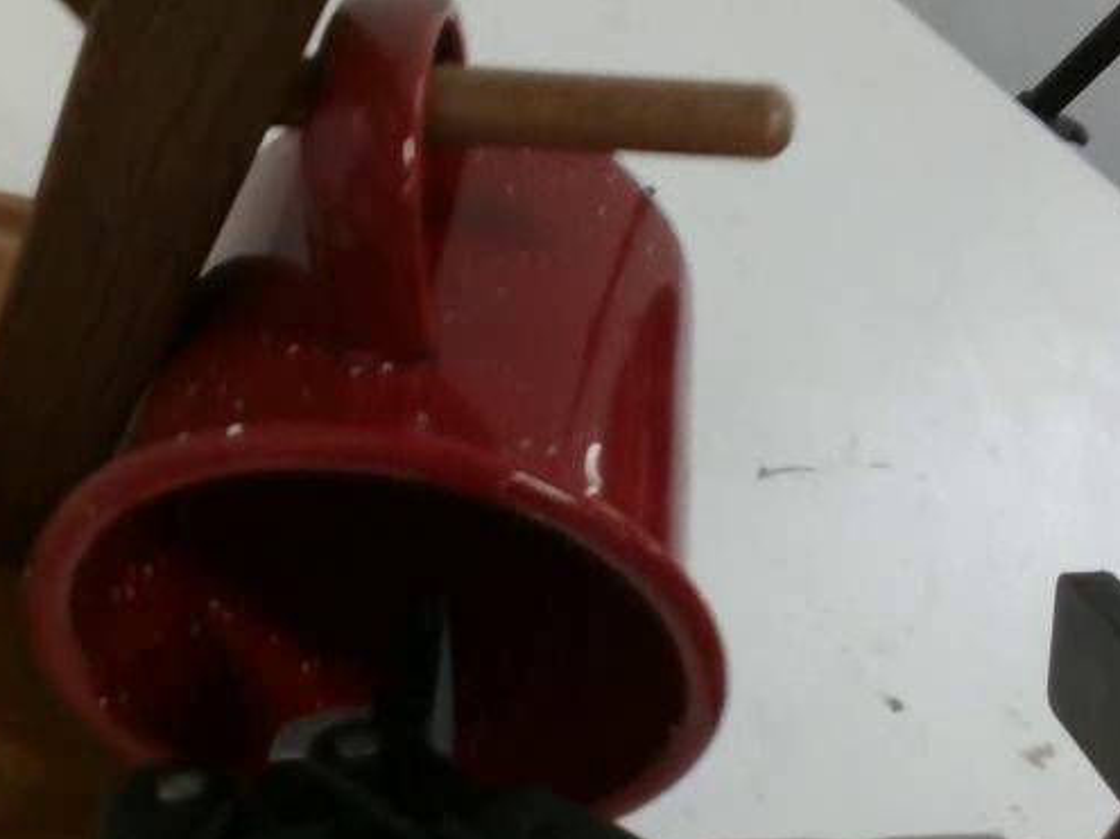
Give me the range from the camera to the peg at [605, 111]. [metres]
Around 0.164 m.
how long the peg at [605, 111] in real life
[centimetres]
4.4 cm end to end.
